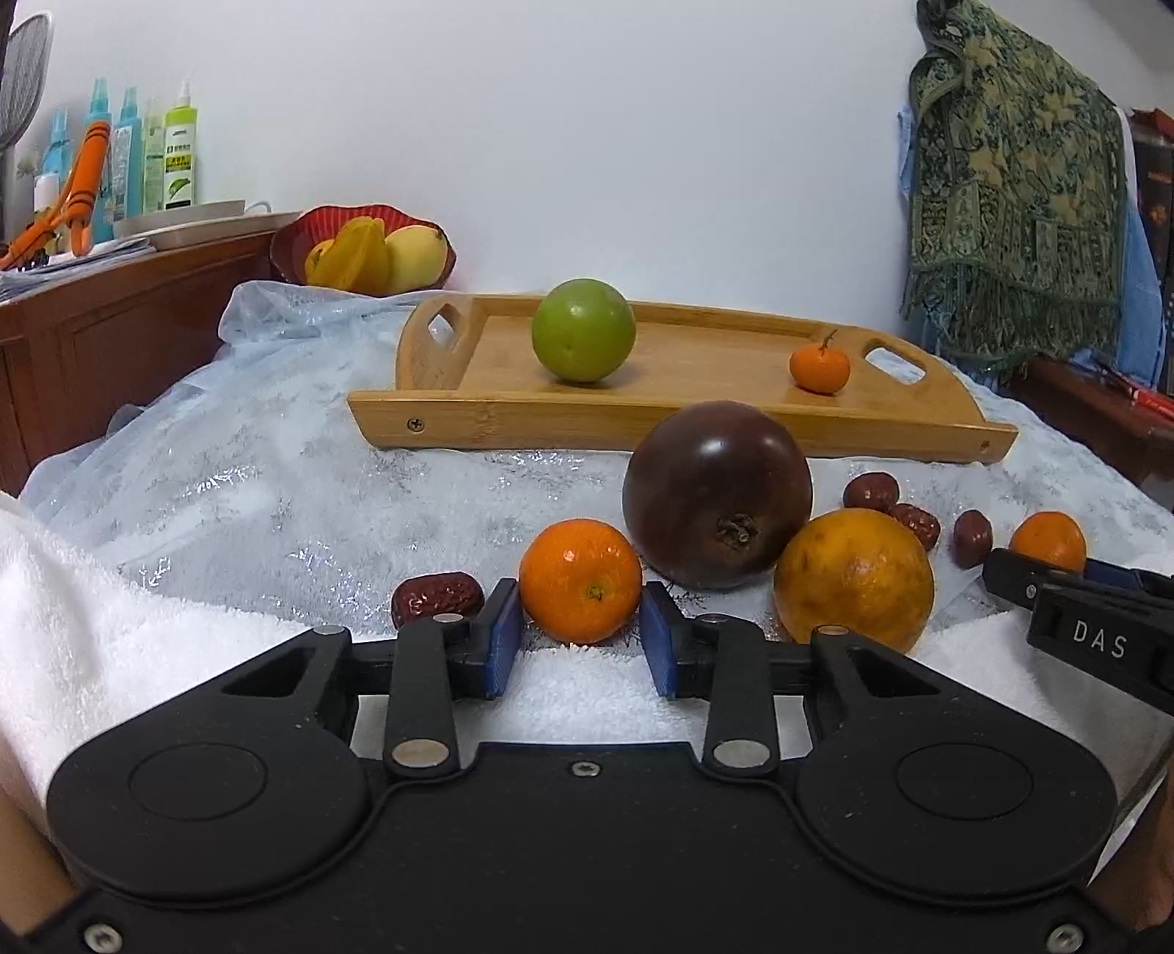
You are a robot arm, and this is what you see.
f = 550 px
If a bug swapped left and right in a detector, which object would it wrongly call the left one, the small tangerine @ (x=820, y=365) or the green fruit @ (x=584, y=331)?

the small tangerine

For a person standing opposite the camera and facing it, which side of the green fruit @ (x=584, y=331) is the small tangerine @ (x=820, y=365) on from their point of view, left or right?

left

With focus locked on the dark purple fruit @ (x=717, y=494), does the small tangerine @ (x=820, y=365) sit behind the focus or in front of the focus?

behind the focus

